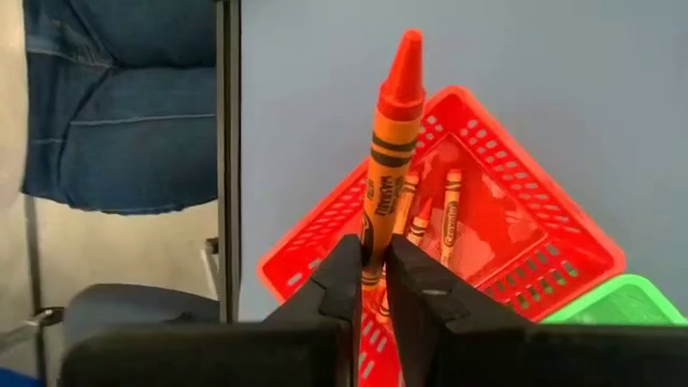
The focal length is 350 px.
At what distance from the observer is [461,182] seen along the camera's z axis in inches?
8.55

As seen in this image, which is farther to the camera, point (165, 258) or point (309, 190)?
point (165, 258)

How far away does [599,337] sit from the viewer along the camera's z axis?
0.114 ft

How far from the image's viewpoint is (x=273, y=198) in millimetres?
267

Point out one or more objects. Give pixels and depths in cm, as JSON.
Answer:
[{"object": "red tray", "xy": [505, 231], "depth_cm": 21.3}, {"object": "green tray", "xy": [624, 303], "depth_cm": 17.9}]

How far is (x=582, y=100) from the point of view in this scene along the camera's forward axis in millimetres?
195

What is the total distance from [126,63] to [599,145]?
0.54 meters

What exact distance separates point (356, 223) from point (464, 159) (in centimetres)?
8.3

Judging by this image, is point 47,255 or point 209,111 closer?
point 209,111

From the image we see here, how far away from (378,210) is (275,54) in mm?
207

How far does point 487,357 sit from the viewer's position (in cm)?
4.9

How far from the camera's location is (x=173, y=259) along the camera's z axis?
52.18 inches

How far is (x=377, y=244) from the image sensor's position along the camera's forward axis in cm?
9.4

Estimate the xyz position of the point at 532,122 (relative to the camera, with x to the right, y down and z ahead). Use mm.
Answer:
(112, -41, 204)

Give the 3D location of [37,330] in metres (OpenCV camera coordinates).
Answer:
(-1.262, 0.575, 1.429)

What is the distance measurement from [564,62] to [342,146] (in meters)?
0.14

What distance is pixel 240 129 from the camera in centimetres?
27.0

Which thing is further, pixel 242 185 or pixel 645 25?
pixel 242 185
